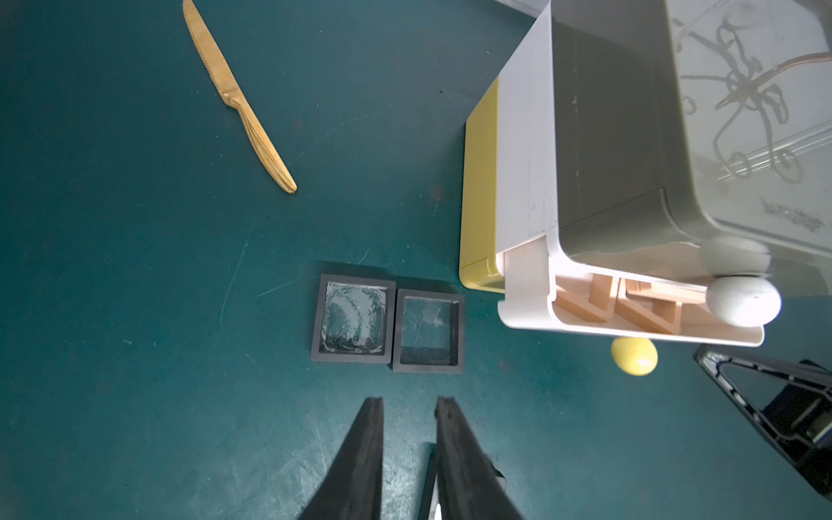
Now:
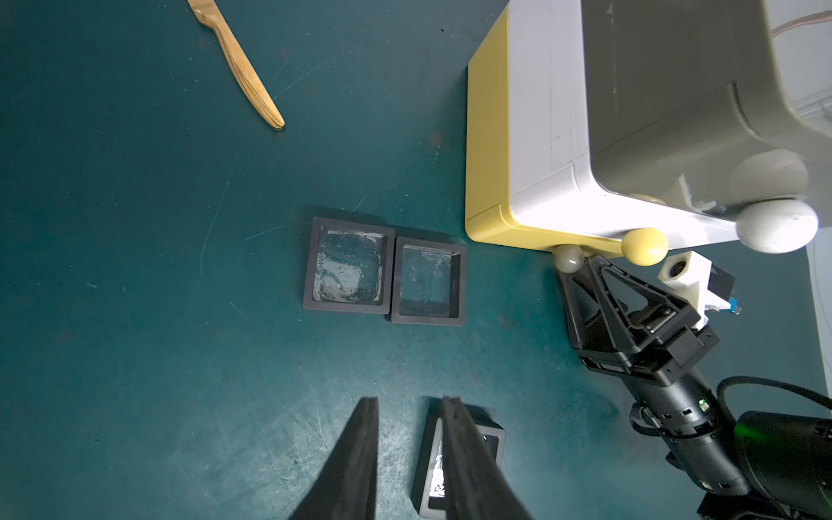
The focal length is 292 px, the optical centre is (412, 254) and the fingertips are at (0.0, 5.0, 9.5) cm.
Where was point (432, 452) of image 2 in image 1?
[433, 500]
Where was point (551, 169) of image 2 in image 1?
[528, 235]
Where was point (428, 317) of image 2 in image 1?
[428, 365]
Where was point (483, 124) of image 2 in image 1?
[476, 180]
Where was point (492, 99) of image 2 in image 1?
[484, 159]
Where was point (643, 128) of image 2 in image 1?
[597, 213]
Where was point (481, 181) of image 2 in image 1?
[473, 233]
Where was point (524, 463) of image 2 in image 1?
[528, 511]
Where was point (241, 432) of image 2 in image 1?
[253, 477]
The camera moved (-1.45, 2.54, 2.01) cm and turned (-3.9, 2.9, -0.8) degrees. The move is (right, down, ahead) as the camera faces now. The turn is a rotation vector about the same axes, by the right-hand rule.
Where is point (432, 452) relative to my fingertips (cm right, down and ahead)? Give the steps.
Match in image 1: (433, 500)
Lens distortion: small
Without the rotation = (433, 500) rotated by (3.9, -2.9, 0.8) degrees = (414, 468)
Disparity in x = 414 - 432 = -18 px
Pixels from centre = 414 - 412 = 2 px
Depth = (focal length · move right - pixels from centre · move ahead) / disparity = (292 · (-1.45) - 2 · 2.01) / (-18) = (-423.4 - 4.02) / (-18) = -427.42 / (-18) = 23.7 cm
Right of the camera ≈ 1.7 cm
Down from the camera ≈ 15.2 cm
Offset = (right, down, depth) - fingertips = (1.7, 15.2, 23.7) - (0.0, 5.0, 9.5) = (1.7, 10.2, 14.2) cm
Between the fingers? no
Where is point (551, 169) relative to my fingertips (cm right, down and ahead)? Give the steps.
Match in image 1: (528, 235)
Lens distortion: small, but non-square pixels can throw off triangulation
Estimated depth ≈ 19.0 cm
Right of the camera ≈ 9.1 cm
Down from the camera ≈ -5.2 cm
Offset = (right, down, depth) - fingertips = (9.1, -5.2, 19.0) - (0.0, 5.0, 9.5) = (9.1, -10.2, 9.5) cm
Between the fingers? no
